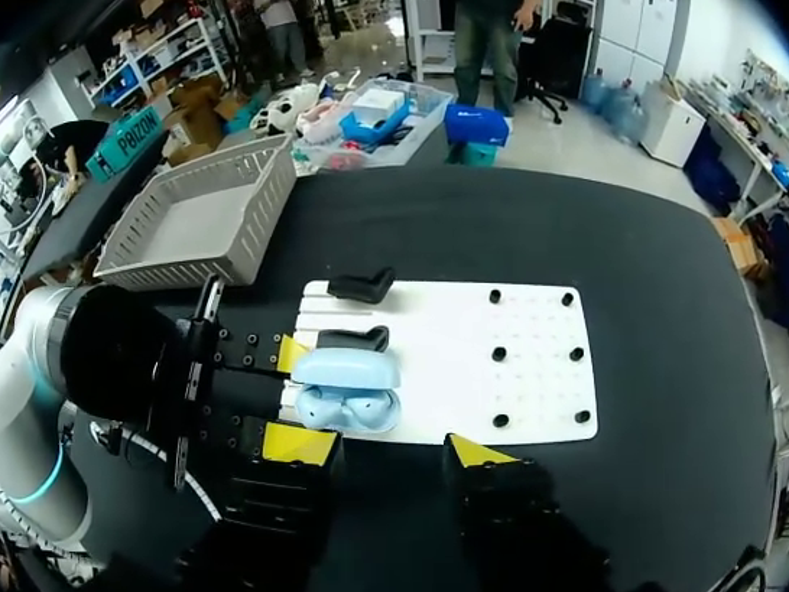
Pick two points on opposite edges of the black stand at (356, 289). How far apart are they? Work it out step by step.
Physical size ≈ 6.2 cm
Edge pixels: (329, 294), (392, 284)
Size in pixels = √((392 − 329)² + (294 − 284)²) = 64 px
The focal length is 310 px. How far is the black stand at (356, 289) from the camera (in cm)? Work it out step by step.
Depth = focal length × physical size / size in pixels = 310 × 6.2 / 64 = 30.0 cm
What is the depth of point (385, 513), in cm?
22.6
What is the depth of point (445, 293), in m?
0.302
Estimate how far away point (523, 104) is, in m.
1.930
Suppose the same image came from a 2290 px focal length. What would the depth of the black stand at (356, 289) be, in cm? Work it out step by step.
Depth = focal length × physical size / size in pixels = 2290 × 6.2 / 64 = 221.8 cm
